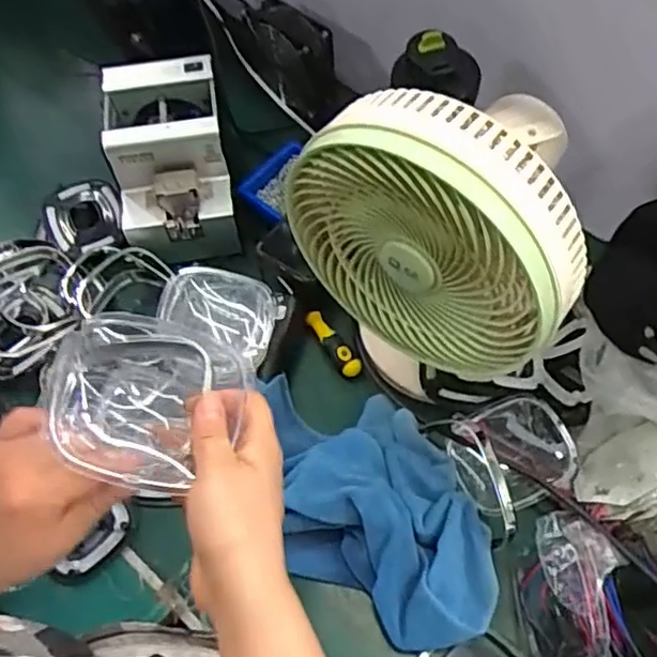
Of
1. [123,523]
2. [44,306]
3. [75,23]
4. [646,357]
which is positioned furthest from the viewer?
[75,23]

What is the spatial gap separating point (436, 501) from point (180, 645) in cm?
24.8

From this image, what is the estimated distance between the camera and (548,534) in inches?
22.80

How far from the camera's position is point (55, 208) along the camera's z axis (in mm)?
868

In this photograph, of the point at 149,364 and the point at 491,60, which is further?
the point at 491,60

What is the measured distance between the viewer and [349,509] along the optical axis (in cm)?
59.6

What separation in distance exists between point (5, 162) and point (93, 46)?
22.5cm

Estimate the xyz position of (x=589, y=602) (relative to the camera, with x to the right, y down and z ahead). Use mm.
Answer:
(203, 214, 538)

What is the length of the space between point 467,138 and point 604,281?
0.253m

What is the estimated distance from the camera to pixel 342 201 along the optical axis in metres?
0.514

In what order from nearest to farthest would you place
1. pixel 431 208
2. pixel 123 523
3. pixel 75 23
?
pixel 431 208
pixel 123 523
pixel 75 23

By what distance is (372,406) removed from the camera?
0.696m

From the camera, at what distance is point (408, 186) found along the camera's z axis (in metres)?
0.448

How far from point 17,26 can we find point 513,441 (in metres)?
0.974

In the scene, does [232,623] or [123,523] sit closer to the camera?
[232,623]

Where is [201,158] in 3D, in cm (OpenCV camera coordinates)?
(-14.1, -18.9, 76.8)

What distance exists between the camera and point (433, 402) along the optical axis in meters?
0.710

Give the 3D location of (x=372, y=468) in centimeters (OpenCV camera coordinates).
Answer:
(4.0, 12.7, 62.5)

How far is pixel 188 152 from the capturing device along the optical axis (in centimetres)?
75.8

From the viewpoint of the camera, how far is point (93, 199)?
0.865 meters

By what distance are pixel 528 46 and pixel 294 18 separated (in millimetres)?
274

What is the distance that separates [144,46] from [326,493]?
724 mm

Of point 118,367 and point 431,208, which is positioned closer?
point 431,208
